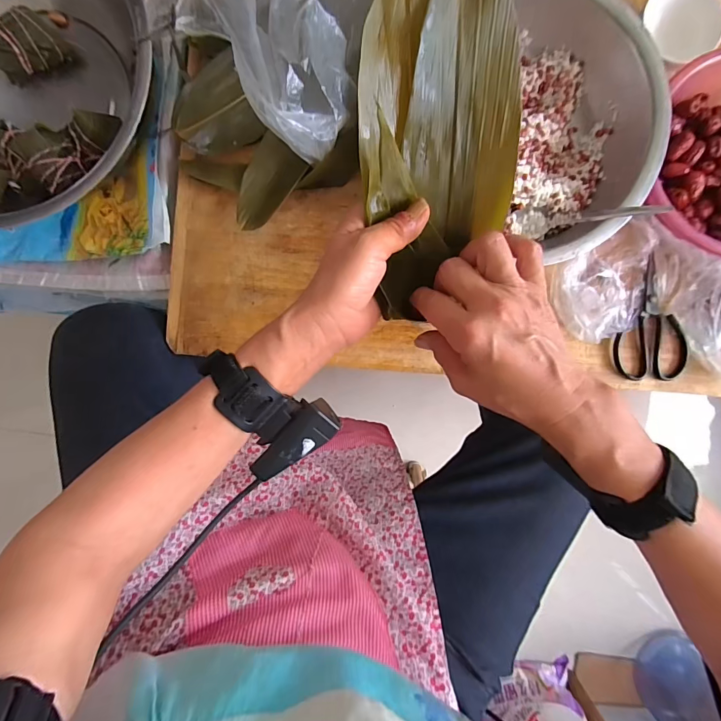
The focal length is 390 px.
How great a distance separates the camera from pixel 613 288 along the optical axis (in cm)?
47.4

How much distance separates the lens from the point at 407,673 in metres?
0.324

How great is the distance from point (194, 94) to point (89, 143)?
15.9 cm

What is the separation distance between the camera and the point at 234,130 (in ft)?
1.479

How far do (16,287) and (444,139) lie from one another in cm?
57.6

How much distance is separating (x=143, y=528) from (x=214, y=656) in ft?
0.291

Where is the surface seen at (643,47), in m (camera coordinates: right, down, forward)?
(0.295, -0.329, 0.398)

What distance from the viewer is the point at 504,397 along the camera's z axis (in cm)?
26.6

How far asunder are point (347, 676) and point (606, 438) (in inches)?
8.30

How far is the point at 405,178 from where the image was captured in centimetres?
27.7

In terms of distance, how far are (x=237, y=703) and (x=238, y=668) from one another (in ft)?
0.081

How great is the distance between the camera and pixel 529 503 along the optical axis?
41.5 centimetres

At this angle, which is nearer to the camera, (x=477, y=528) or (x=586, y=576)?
(x=477, y=528)

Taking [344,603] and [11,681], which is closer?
[11,681]

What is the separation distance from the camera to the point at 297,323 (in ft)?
0.878

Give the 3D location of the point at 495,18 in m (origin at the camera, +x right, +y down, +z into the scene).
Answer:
(0.083, -0.212, 0.231)

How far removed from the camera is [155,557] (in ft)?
1.159

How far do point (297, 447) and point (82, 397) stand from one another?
0.981 feet

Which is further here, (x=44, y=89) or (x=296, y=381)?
(x=44, y=89)

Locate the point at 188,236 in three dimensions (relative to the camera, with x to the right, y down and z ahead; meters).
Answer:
(-0.218, -0.159, 0.483)

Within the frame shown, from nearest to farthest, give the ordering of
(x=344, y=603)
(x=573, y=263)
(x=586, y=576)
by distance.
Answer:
(x=344, y=603), (x=573, y=263), (x=586, y=576)

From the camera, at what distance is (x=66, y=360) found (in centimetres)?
43.5

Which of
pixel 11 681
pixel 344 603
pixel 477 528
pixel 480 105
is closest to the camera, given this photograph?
pixel 11 681
